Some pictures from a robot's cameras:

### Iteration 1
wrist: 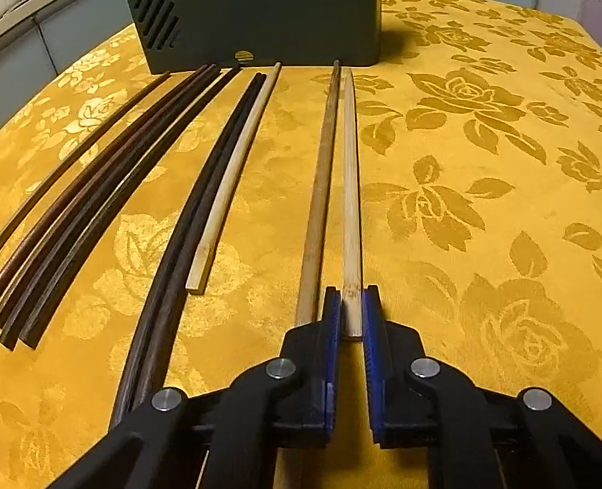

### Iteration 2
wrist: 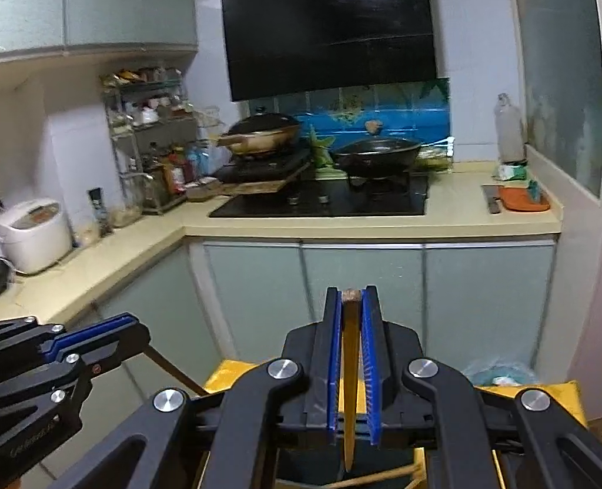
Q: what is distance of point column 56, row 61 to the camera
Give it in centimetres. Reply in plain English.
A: 90.0 cm from the camera.
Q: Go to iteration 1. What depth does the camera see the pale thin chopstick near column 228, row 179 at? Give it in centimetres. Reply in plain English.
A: 17.7 cm or so.
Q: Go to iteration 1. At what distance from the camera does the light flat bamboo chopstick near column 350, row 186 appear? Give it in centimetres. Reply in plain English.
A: About 16.7 cm.
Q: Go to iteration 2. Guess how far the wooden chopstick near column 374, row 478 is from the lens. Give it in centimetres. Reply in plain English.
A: The camera is 25.5 cm from the wooden chopstick near column 374, row 478.
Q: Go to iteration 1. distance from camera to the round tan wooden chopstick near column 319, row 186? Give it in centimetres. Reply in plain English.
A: It's about 17.1 cm away.
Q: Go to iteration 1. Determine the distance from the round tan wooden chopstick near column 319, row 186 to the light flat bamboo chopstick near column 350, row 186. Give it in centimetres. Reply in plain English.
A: 1.5 cm
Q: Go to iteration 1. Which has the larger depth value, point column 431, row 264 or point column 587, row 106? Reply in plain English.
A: It's point column 587, row 106.
